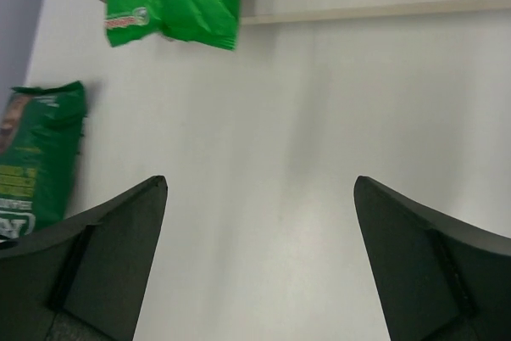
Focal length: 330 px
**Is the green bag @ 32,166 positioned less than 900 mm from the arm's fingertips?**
Yes.

